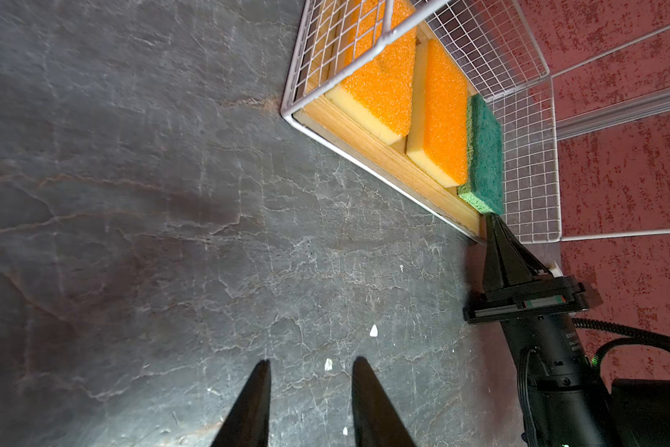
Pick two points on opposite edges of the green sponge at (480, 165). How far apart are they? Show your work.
Physical size: about 12.3 cm
Edges: (480, 96), (480, 212)
Size in pixels = 212 - 96 = 116 px
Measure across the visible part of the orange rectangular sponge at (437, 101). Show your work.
Physical size: about 12.6 cm
Edges: (437, 41), (437, 181)
Size in pixels = 181 - 41 = 140 px
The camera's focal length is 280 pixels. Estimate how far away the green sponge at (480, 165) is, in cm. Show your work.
Distance from the camera = focal length * physical size / size in pixels = 280 * 12.3 / 116 = 29.7 cm
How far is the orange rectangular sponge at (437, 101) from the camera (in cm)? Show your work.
Distance from the camera = focal length * physical size / size in pixels = 280 * 12.6 / 140 = 25.2 cm
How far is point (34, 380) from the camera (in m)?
0.100
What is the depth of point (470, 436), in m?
0.283
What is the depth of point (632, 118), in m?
0.613
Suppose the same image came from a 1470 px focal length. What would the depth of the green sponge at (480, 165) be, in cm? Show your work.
Distance from the camera = focal length * physical size / size in pixels = 1470 * 12.3 / 116 = 155.9 cm
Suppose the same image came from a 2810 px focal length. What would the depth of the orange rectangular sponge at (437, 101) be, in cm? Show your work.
Distance from the camera = focal length * physical size / size in pixels = 2810 * 12.6 / 140 = 252.9 cm
